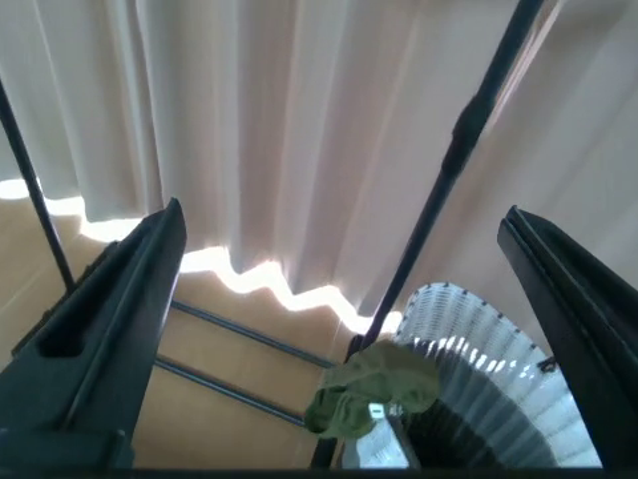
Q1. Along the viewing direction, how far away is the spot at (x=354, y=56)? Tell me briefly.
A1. 0.720 m or so.

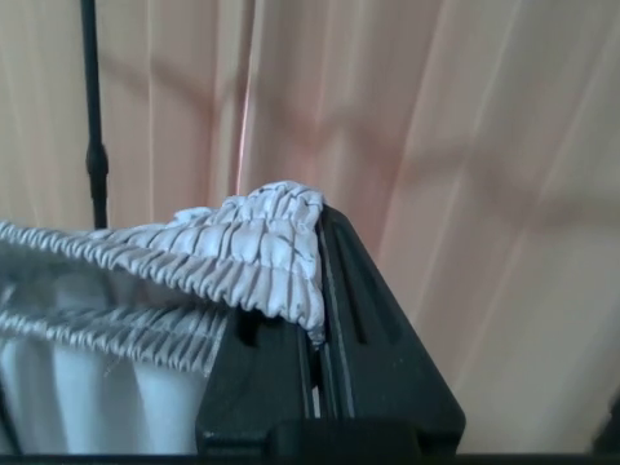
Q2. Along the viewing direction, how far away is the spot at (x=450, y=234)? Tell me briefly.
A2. 0.662 m or so.

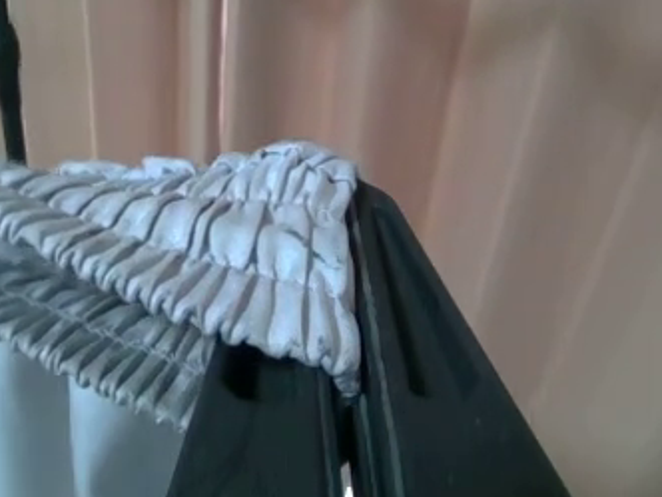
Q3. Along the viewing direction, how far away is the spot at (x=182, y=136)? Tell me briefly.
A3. 0.829 m or so.

